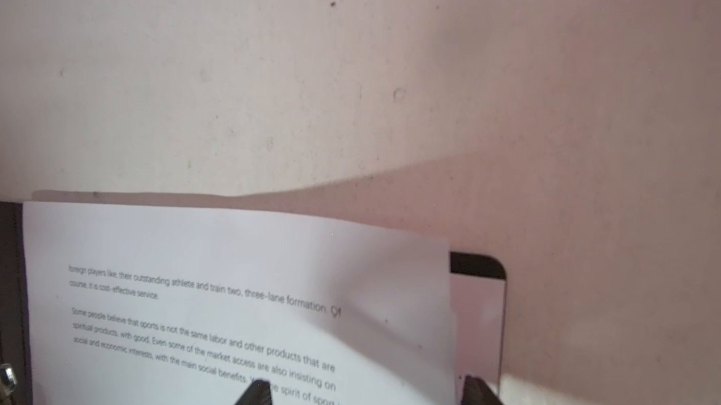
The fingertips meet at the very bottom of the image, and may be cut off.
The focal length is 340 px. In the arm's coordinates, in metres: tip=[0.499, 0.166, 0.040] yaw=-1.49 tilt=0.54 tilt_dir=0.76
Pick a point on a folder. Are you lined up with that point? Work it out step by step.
Folder: at (480, 263)
Where the gripper would land: (383, 357)
Gap right in the picture: about 0.030 m
Gap up in the picture: about 0.032 m
Picture right, in the arm's axes = (cos(yaw), sin(yaw)) = (cos(-1.49), sin(-1.49)) = (0.081, -0.997)
Picture up, in the arm's axes = (-sin(yaw), cos(yaw)) = (0.997, 0.081)
Move = gap right * picture right + gap up * picture up = 0.030 * (0.081, -0.997) + 0.032 * (0.997, 0.081) = (0.034, -0.027) m
New position = tip + move = (0.499, 0.166) + (0.034, -0.027) = (0.533, 0.139) m
Distance to move = sqrt(0.034^2 + (-0.027)^2) = 0.043 m
Lined up (within 0.02 m)? 0.043 >= 0.02, so no
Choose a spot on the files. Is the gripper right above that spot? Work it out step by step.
Files: at (166, 403)
Where the gripper would land: (383, 357)
Gap right in the picture: about -0.098 m
Gap up in the picture: about -0.035 m
Picture right, in the arm's axes = (cos(yaw), sin(yaw)) = (cos(-1.49), sin(-1.49)) = (0.081, -0.997)
Picture up, in the arm's axes = (-sin(yaw), cos(yaw)) = (0.997, 0.081)
Move = gap right * picture right + gap up * picture up = -0.098 * (0.081, -0.997) + (-0.035) * (0.997, 0.081) = (-0.043, 0.095) m
New position = tip + move = (0.499, 0.166) + (-0.043, 0.095) = (0.456, 0.261) m
Distance to move = sqrt((-0.043)^2 + 0.095^2) = 0.104 m
Lined up (within 0.02 m)? 0.104 >= 0.02, so no
